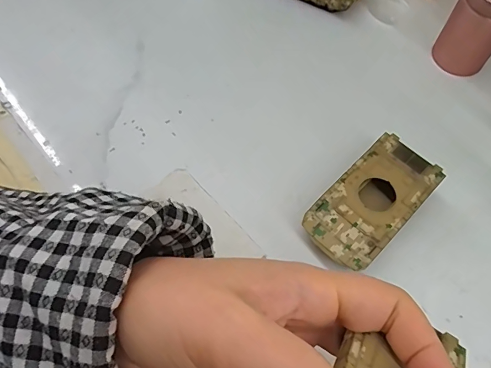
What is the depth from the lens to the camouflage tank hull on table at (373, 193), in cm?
26.8
